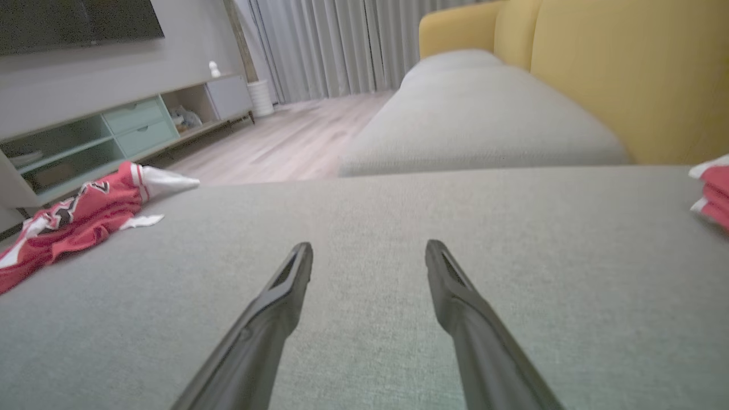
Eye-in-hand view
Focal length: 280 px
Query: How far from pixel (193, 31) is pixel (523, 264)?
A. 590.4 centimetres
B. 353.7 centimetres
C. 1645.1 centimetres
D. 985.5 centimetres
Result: B. 353.7 centimetres
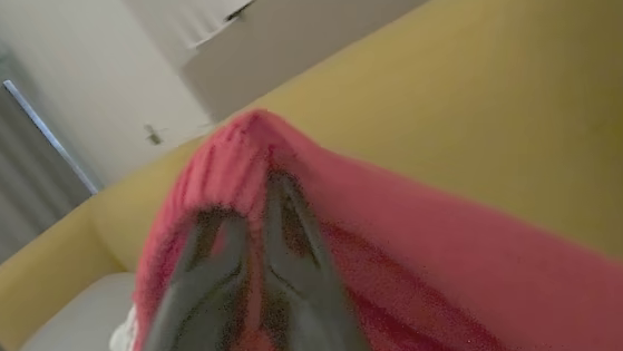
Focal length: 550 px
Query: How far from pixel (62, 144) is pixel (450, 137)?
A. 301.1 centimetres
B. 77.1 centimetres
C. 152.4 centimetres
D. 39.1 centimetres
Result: A. 301.1 centimetres
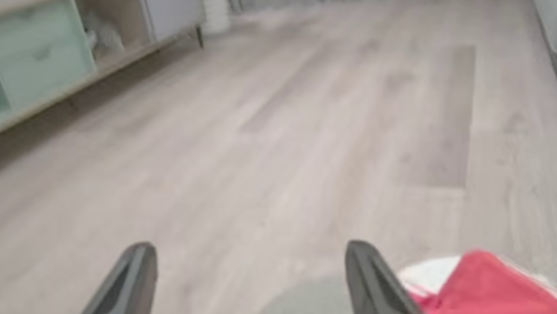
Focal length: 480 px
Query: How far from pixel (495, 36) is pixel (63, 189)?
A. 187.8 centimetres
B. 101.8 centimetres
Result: A. 187.8 centimetres
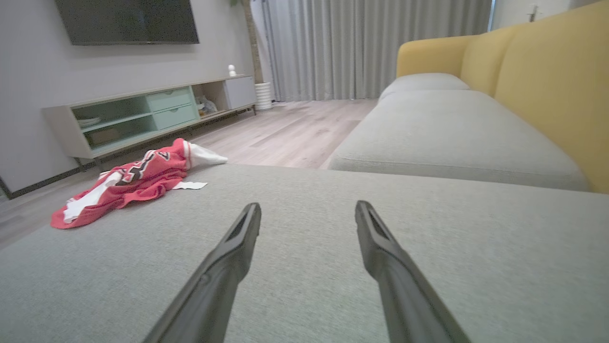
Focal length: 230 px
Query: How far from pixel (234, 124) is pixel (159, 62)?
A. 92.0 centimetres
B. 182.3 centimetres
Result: A. 92.0 centimetres
